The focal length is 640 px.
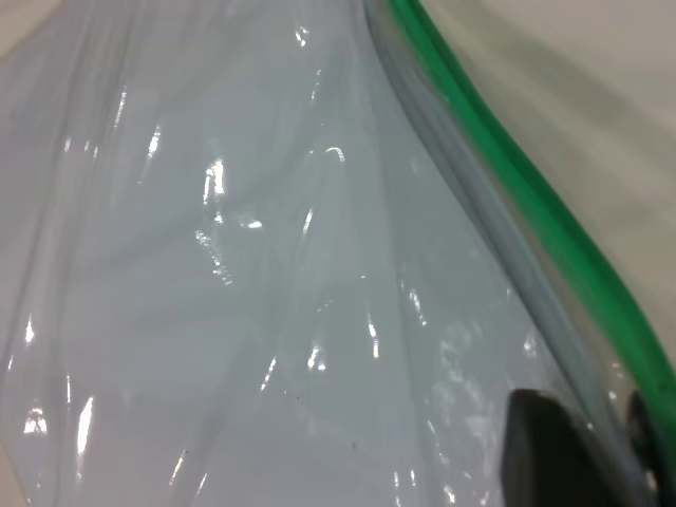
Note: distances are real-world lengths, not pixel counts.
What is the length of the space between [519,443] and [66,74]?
256 mm

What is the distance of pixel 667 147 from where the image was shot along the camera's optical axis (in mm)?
189

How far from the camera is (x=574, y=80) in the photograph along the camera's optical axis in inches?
8.01

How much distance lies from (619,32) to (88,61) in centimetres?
21.1

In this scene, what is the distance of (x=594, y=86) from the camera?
202 millimetres

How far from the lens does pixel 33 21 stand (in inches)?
12.14

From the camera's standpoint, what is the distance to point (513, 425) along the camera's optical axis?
0.377 ft

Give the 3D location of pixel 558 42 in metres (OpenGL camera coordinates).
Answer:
(0.075, 0.072, -0.215)

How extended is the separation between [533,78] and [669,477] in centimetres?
13.5

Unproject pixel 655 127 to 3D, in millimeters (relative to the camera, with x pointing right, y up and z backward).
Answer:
(96, 39, -193)

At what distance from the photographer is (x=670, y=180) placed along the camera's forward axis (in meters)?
0.186

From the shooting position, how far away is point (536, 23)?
0.220m

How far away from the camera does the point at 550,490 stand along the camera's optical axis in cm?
8.9

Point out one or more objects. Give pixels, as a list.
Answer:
- green strip [529,202]

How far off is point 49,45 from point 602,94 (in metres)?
0.240
